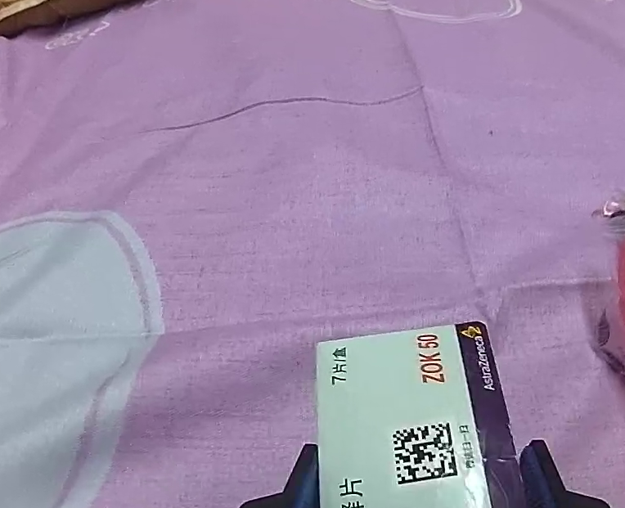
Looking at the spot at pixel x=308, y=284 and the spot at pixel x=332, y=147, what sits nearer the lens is the spot at pixel x=308, y=284.
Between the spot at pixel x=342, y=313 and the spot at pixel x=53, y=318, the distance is 4 in.
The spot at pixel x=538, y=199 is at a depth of 8 in.
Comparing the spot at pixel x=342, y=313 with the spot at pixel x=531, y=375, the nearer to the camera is the spot at pixel x=531, y=375.
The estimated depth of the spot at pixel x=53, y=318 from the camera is 7 in.
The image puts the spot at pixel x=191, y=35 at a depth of 13 in.
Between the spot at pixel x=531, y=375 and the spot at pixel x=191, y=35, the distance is 12 in.
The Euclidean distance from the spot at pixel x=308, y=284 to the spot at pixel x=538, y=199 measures 4 in.
